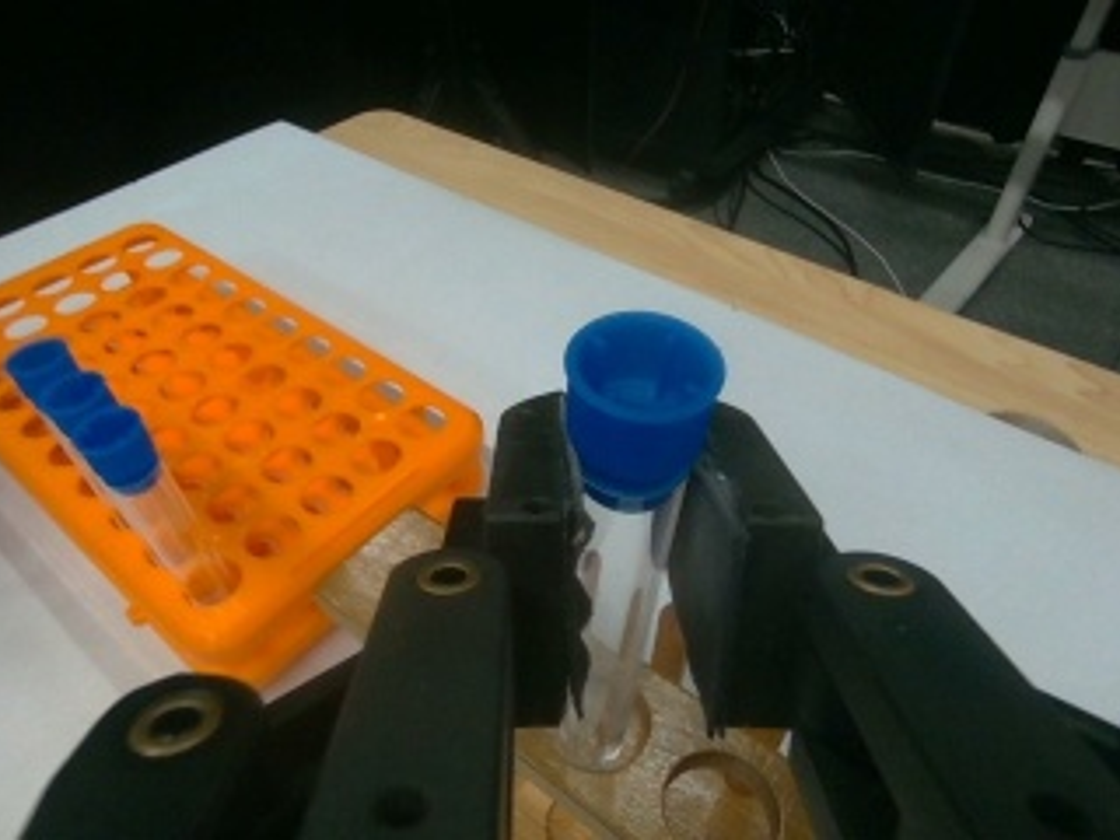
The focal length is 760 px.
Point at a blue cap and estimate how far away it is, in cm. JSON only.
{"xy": [645, 369], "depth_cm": 8.3}
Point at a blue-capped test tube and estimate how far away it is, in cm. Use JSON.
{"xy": [110, 435], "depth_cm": 19.1}
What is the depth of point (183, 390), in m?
0.300
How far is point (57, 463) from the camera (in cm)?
27.6
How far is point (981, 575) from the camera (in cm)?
28.4
